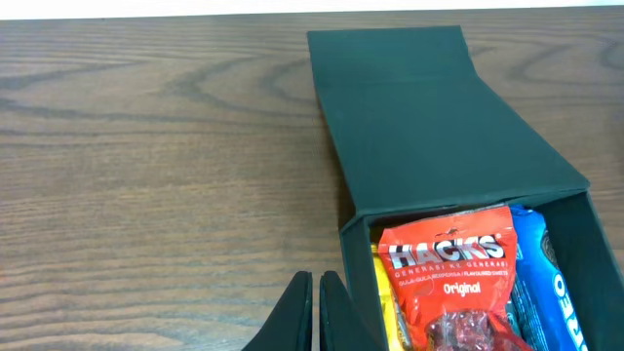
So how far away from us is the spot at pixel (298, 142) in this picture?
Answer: 13.2 in
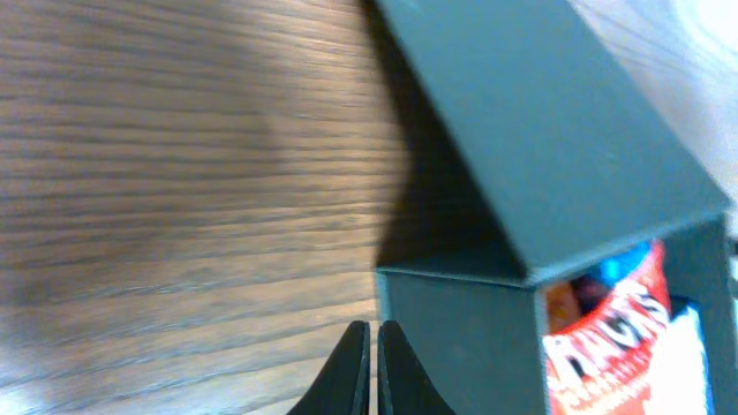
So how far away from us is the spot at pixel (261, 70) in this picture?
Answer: 5.9 in
